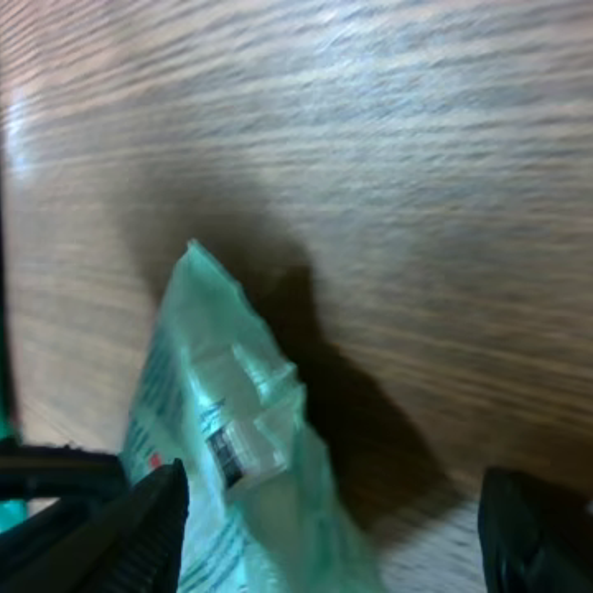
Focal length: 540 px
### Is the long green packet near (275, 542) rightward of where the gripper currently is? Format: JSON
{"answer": false}

